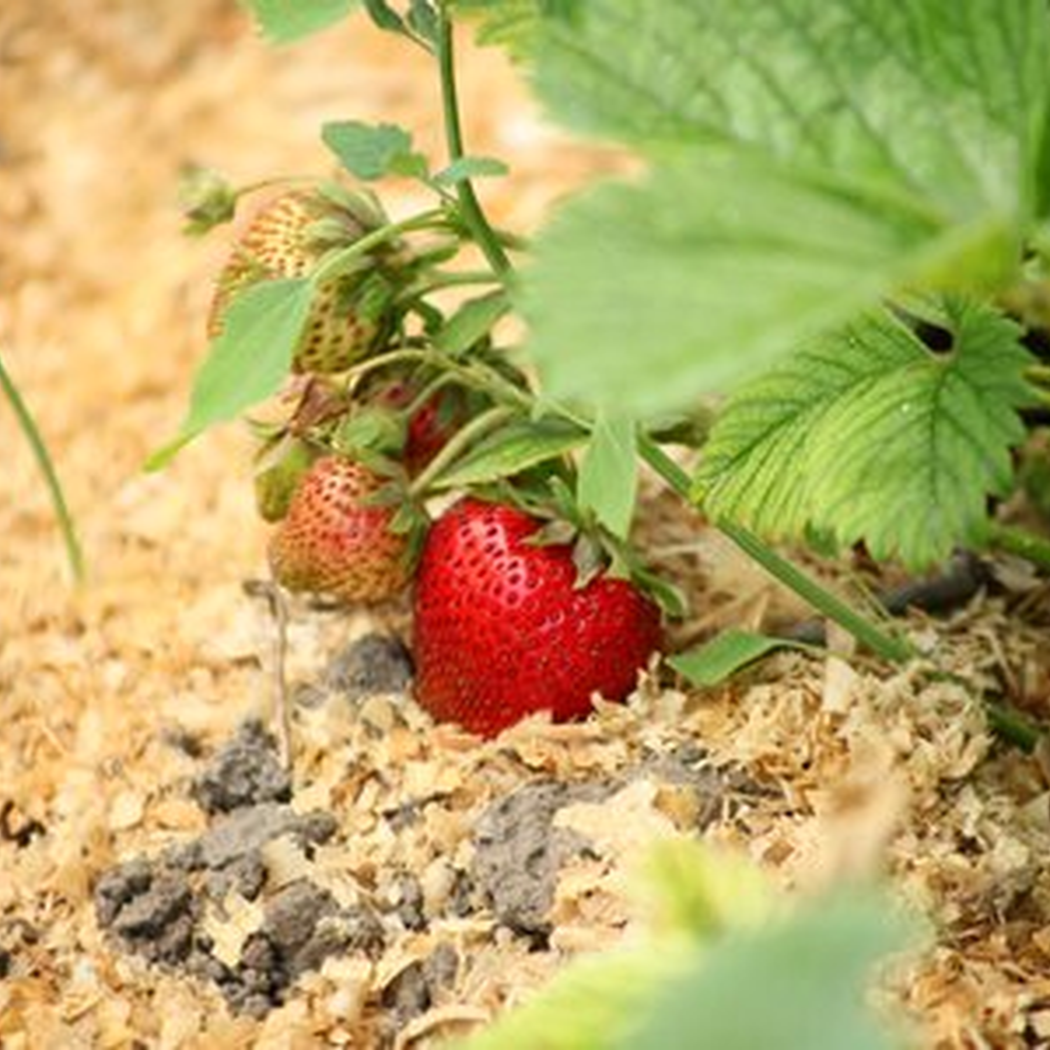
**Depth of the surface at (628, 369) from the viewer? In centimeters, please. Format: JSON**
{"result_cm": 26.5}

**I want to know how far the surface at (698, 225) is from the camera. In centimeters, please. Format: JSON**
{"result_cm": 27.6}

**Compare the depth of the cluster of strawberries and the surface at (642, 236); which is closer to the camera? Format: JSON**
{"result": "surface at (642, 236)"}

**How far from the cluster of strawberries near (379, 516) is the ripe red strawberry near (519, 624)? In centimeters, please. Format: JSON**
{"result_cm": 2.7}

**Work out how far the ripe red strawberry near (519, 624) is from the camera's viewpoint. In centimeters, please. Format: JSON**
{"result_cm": 37.8}

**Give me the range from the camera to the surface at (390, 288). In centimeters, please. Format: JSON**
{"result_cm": 38.4}

